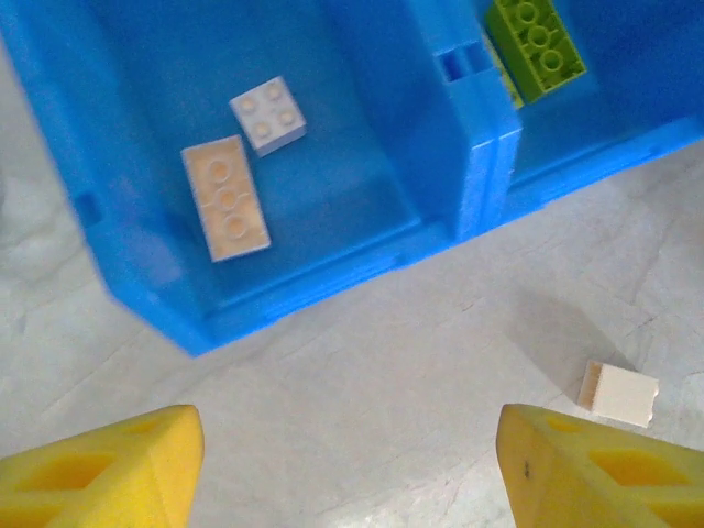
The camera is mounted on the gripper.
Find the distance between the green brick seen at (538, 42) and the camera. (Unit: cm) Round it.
26 centimetres.
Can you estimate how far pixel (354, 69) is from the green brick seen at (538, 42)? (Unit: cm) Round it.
Best guess: 12 centimetres.
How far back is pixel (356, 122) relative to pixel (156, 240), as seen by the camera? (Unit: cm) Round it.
Just about 8 centimetres.
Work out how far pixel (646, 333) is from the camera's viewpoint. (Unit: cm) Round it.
28 centimetres, roughly.
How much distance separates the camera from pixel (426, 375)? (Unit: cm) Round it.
About 27 centimetres from the camera.
